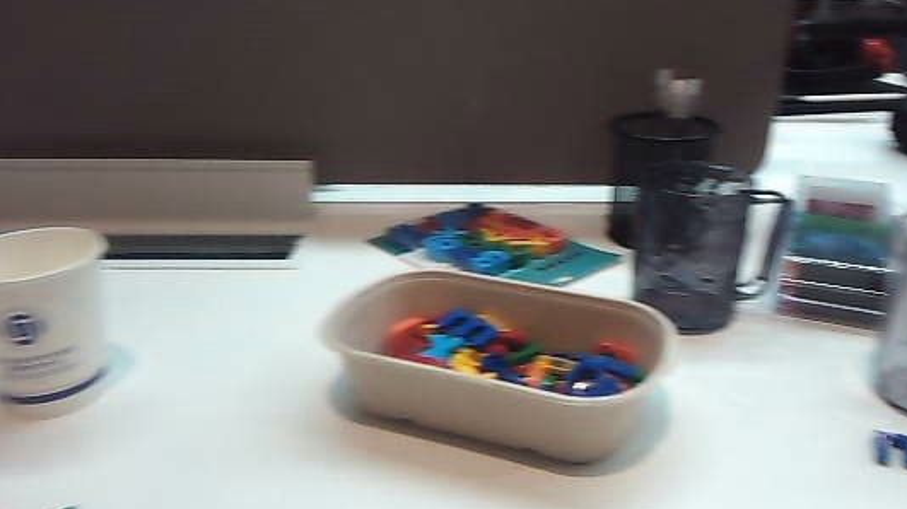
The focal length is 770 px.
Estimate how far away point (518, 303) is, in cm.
46.6
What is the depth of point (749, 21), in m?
0.67
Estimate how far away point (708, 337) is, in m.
0.51
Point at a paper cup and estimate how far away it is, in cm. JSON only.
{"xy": [36, 277], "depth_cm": 38.2}
